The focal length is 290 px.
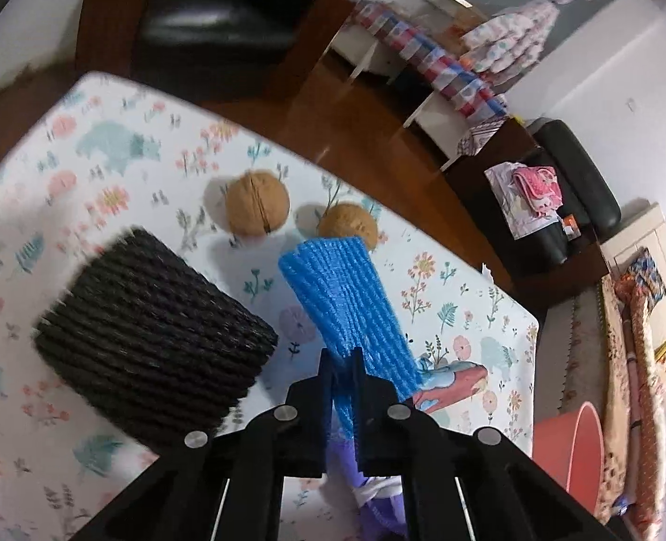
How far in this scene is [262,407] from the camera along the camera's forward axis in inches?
4.86

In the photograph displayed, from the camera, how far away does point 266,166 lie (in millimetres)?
181

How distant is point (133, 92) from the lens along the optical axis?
0.150 meters

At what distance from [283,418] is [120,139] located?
0.627 feet

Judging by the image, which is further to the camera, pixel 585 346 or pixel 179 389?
pixel 585 346

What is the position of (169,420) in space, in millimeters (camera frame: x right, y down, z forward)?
(-64, 57, 89)

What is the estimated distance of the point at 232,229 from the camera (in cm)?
15.5

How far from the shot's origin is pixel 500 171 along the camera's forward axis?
1.171 m

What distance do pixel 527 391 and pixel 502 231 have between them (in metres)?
1.297

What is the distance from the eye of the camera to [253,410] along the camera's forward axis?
12.1cm

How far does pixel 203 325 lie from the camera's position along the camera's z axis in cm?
11.4

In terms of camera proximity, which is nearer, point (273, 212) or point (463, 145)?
point (273, 212)

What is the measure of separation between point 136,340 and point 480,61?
1.864m

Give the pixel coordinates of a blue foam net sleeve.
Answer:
(345, 304)

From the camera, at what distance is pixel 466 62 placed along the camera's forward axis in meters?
1.173

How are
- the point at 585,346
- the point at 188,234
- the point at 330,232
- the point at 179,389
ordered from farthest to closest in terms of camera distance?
the point at 585,346, the point at 330,232, the point at 188,234, the point at 179,389

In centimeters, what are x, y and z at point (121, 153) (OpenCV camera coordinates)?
(-13.4, -7.6, 13.7)

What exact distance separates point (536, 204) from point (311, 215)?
1.328 meters
